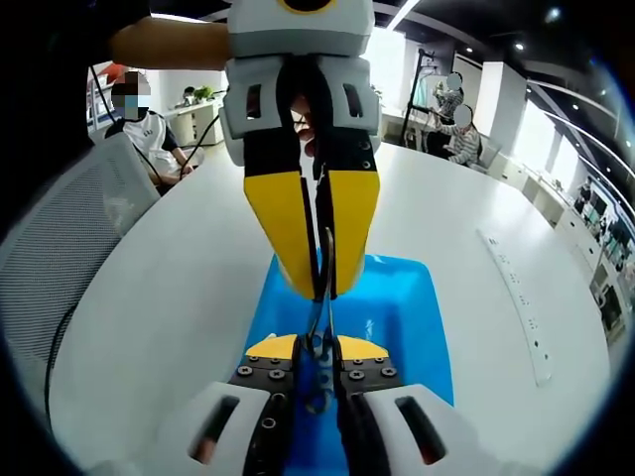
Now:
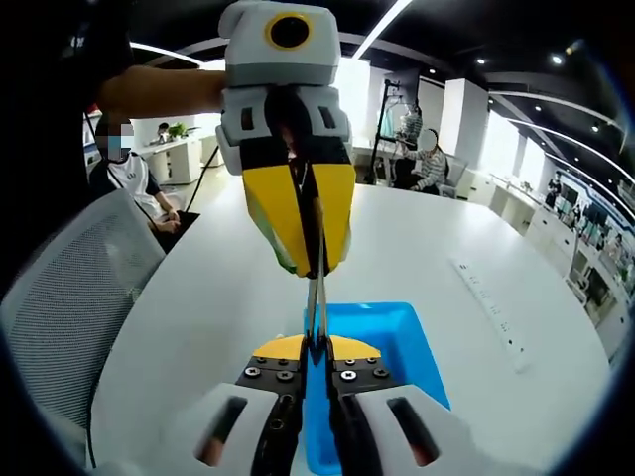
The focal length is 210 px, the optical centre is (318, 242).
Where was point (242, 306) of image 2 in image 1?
[221, 250]
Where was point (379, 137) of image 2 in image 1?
[411, 106]
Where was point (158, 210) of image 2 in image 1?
[173, 165]
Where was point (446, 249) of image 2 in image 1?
[475, 219]
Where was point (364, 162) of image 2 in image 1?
[395, 131]
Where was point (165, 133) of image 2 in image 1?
[190, 96]
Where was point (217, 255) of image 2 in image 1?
[212, 197]
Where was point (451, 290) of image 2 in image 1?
[478, 264]
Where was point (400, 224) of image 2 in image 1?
[425, 185]
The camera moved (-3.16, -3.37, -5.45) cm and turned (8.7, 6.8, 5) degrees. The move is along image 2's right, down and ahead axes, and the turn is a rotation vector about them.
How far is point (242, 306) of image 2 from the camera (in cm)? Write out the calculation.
In image 1: (221, 250)
Lens distortion: too large to triangulate
Depth by eye ≈ 25.6 cm
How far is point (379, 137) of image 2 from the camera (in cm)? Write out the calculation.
In image 1: (411, 106)
Lens distortion: too large to triangulate
Depth by eye ≈ 167.1 cm
